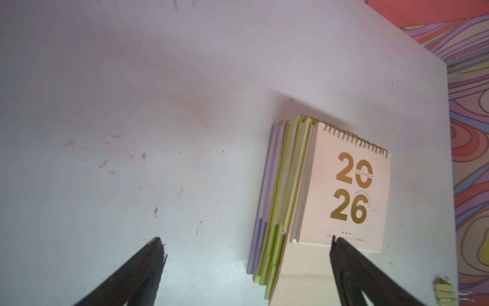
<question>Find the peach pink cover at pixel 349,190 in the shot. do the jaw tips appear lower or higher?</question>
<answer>Lower</answer>
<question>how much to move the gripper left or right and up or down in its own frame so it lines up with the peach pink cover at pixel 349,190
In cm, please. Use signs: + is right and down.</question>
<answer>13.7, 5.6</answer>
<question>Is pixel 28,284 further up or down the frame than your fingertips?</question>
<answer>Down</answer>
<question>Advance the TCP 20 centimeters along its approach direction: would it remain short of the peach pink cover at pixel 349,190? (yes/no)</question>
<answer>No</answer>
